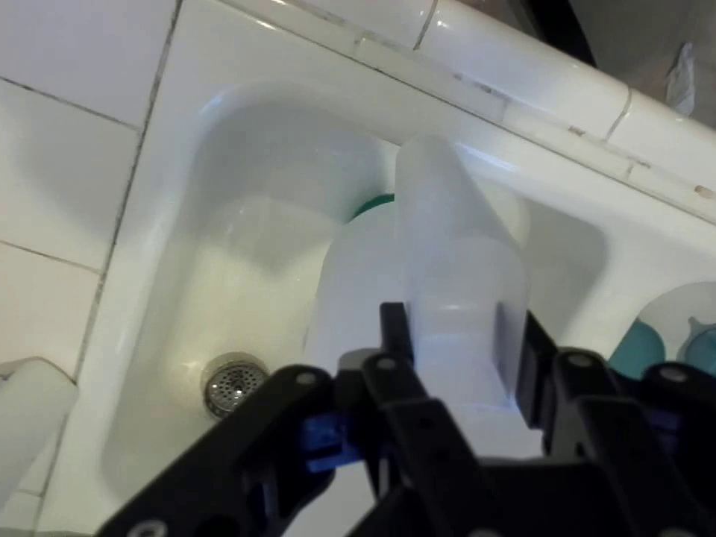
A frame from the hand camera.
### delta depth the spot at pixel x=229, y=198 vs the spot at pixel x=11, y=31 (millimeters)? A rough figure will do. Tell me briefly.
I'd say 248 mm.

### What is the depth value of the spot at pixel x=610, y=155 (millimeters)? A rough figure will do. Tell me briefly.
Depth: 404 mm.

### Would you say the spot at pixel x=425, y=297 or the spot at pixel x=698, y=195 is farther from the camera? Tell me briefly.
The spot at pixel x=698, y=195 sits farther back.

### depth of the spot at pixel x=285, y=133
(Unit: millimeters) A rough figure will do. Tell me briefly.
It's about 568 mm away.

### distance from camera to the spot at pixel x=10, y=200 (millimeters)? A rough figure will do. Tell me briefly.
Close to 377 mm.

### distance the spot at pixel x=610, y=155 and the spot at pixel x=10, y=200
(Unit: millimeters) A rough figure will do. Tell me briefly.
roughly 427 mm

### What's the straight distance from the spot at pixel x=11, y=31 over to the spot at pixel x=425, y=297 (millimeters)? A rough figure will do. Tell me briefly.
That's roughly 334 mm.

